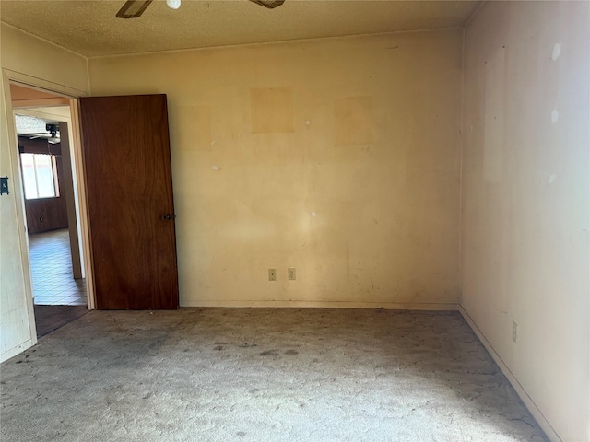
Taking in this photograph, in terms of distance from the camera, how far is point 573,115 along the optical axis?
1466mm

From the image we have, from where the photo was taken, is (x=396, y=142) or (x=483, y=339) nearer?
(x=483, y=339)

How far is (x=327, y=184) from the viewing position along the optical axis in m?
3.31

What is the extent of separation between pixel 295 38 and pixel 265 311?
252cm

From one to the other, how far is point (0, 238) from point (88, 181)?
3.32 feet

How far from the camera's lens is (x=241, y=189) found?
11.2ft

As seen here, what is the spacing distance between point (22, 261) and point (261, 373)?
2.06 metres

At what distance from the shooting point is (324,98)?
3215 millimetres

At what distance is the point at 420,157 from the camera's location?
3.16 metres

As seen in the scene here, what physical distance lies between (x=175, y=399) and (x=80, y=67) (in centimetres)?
315

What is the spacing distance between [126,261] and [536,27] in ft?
11.8

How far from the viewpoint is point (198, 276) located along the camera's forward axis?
357 cm

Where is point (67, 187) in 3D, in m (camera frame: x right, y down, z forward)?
(-2.88, -0.43, 4.49)

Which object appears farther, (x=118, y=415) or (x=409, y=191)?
(x=409, y=191)

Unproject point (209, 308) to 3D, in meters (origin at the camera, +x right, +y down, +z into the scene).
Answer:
(-0.84, 0.87, 3.50)

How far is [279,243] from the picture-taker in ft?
11.3

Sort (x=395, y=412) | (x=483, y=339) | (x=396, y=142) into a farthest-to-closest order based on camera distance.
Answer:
(x=396, y=142)
(x=483, y=339)
(x=395, y=412)

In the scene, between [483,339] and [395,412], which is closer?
[395,412]

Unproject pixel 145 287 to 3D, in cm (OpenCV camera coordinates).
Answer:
(-148, 66, 349)

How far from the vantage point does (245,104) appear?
3.32 metres

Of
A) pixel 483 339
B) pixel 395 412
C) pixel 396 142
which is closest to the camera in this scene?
pixel 395 412

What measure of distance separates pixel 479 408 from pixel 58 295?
171 inches

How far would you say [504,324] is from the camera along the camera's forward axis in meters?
2.21
